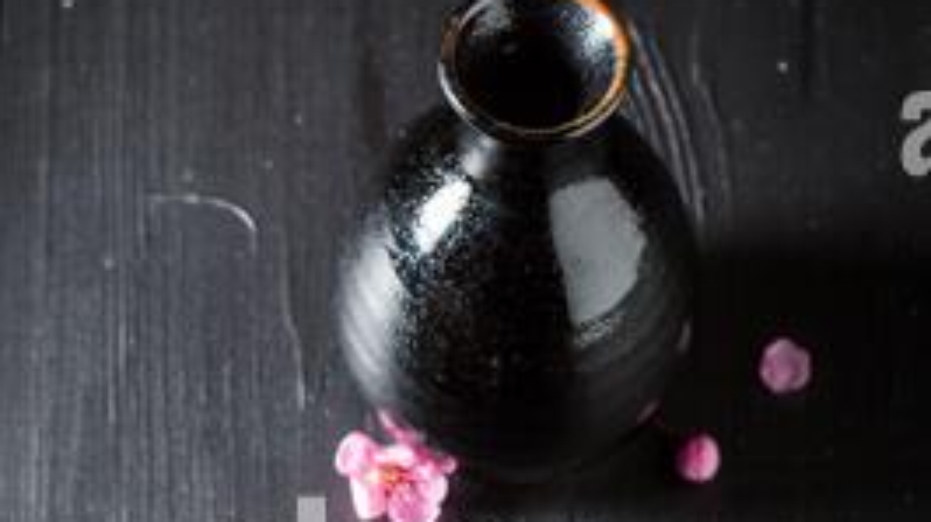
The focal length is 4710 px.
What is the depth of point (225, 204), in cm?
112.0
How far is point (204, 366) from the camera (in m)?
1.11
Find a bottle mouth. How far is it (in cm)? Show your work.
Position in the image: (533, 61)
Edges: (439, 61), (628, 61)
Size in the image = 628 − 439 = 189 px
True size ≈ 4.1 cm
Distance = focal length × true size / size in the image = 4710 × 4.1 / 189 = 102.2 cm
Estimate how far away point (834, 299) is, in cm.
111.4
